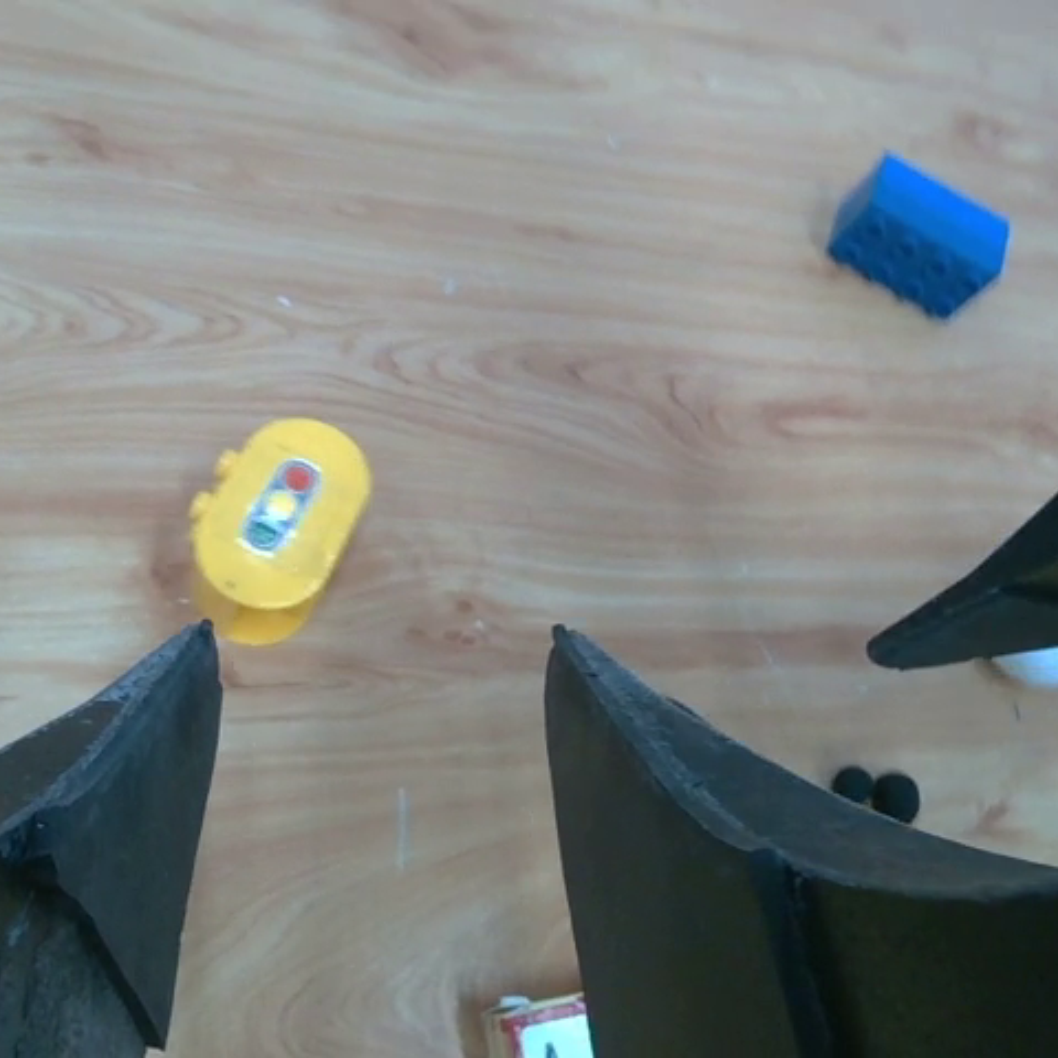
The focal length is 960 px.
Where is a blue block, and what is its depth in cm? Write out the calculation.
Position in the image: (915, 236)
Opposite edges: (890, 290), (949, 189)
Apparent span = sqrt((949 - 890)^2 + (290 - 189)^2) = 117 px
Real span: about 4.8 cm
Distance = focal length * real span / apparent span = 960 * 4.8 / 117 = 39.4 cm
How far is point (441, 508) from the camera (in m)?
0.319
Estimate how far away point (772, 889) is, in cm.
6.5
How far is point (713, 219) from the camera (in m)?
0.416
